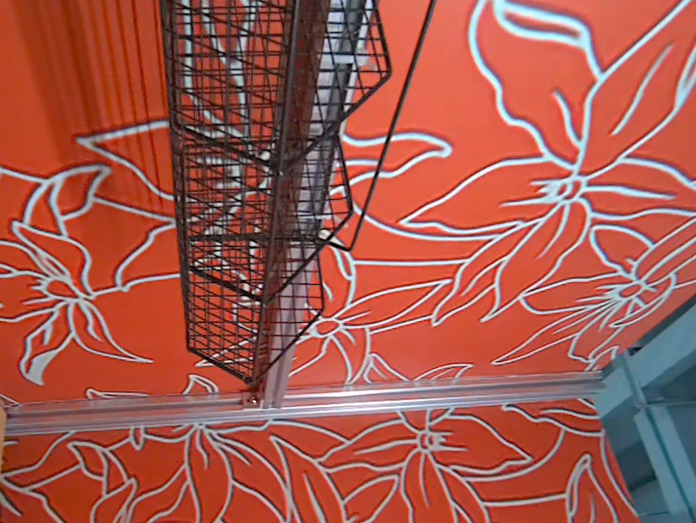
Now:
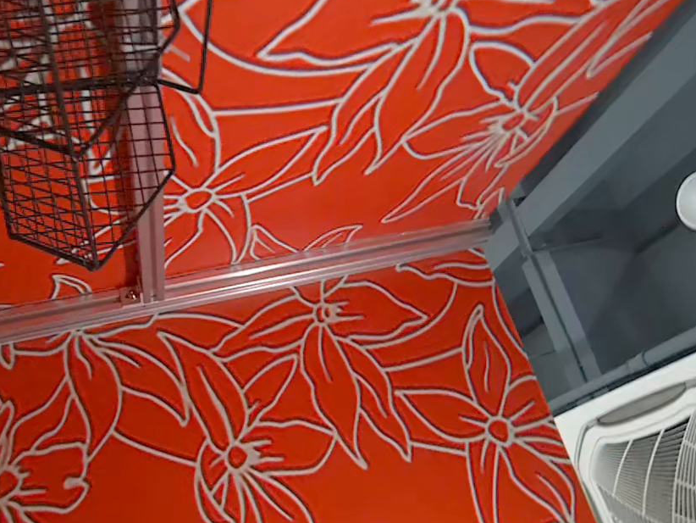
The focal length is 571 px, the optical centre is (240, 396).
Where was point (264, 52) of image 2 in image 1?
[405, 221]
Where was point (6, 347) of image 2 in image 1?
[138, 430]
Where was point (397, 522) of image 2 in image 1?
out of view
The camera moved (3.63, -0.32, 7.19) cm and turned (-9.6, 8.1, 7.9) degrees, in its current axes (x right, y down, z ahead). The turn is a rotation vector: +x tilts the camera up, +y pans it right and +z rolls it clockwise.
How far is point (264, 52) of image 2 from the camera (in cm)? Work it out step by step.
Match in image 1: (405, 221)
Lens distortion: small, but non-square pixels can throw off triangulation
Depth by eye ≈ 49.4 cm
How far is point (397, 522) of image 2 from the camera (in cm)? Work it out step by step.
Match in image 1: out of view, so can't triangulate
Depth by eye ≈ 77.7 cm
